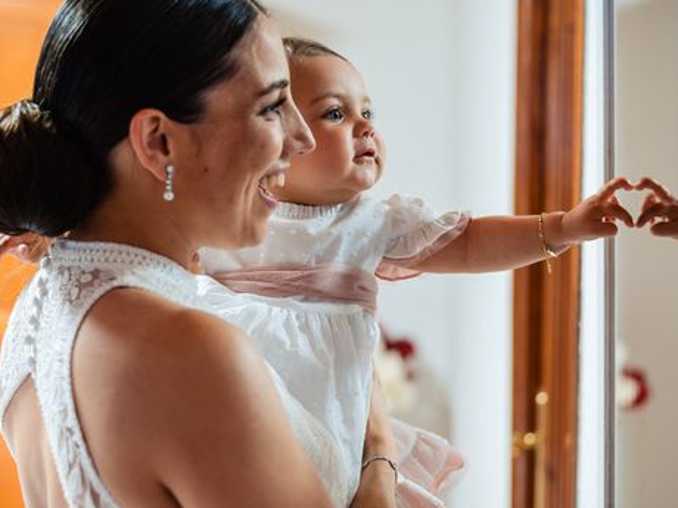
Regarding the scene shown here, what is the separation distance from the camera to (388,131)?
3.42 meters

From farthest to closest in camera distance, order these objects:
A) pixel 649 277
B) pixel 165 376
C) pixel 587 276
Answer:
pixel 587 276 → pixel 649 277 → pixel 165 376

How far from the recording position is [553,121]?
6.81ft

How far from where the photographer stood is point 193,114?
0.91 meters

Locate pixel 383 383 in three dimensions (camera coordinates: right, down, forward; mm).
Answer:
(129, 372, 3097)

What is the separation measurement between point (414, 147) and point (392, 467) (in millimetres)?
2382

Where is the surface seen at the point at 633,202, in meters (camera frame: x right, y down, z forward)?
(0.33, -0.06, 1.21)

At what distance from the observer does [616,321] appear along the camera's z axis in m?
1.36

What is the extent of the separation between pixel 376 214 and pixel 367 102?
0.14 meters

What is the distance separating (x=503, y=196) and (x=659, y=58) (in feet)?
4.05

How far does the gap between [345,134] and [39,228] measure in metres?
0.43

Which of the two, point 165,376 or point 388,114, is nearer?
point 165,376

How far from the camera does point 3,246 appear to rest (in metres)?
1.20

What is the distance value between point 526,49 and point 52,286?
141 cm

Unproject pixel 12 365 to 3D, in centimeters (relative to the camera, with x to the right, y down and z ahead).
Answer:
(-30, 10, 98)

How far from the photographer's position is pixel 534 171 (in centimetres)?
214

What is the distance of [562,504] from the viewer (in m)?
1.89

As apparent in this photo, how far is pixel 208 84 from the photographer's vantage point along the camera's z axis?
2.99 feet

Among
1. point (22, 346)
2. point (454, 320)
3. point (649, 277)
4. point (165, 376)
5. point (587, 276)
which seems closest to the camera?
point (165, 376)

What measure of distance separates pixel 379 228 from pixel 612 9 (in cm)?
42

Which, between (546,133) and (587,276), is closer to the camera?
(587,276)

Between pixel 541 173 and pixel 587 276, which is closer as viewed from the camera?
pixel 587 276

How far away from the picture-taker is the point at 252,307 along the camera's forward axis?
1248mm
